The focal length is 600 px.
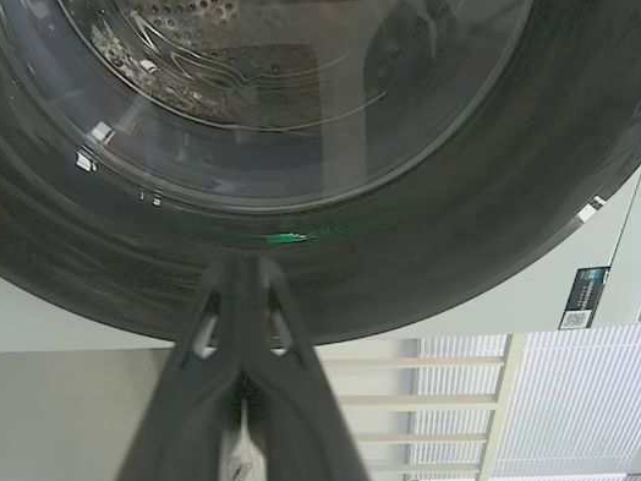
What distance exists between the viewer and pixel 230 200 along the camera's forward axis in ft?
1.39

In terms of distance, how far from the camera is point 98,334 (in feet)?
1.50

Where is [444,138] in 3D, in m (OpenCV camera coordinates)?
(0.081, -0.067, 0.398)

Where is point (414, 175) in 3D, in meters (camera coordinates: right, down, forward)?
(0.063, -0.044, 0.409)

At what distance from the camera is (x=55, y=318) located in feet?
1.48

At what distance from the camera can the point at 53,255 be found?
0.39 m

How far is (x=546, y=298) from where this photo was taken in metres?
0.44

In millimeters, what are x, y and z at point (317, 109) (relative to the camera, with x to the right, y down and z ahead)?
(-2, -89, 404)

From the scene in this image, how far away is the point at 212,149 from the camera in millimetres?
415

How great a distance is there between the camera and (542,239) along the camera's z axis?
0.39m

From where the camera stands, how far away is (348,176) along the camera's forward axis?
41.8 cm

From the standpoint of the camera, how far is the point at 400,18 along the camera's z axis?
14.51 inches
